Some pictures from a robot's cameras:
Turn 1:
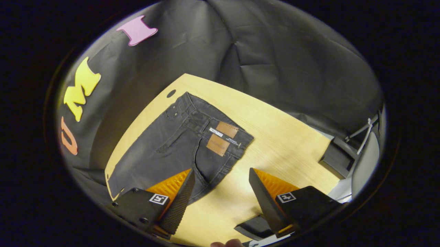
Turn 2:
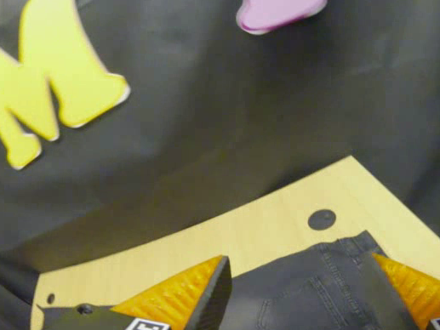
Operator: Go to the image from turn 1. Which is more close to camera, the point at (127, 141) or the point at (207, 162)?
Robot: point at (207, 162)
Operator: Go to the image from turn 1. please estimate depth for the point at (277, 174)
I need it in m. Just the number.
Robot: 0.130
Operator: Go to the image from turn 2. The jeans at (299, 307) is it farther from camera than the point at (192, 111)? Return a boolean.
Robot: false
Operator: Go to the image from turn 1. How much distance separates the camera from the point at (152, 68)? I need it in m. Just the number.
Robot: 0.334
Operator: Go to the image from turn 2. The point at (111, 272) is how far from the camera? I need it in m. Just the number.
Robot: 0.619
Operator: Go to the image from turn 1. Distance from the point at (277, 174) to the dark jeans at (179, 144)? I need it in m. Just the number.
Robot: 0.200
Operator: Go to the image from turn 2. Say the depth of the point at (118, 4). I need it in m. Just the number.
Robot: 0.348
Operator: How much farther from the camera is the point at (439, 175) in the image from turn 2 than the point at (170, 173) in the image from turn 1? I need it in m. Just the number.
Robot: 0.388
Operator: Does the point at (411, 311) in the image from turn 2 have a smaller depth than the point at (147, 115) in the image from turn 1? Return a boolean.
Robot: true
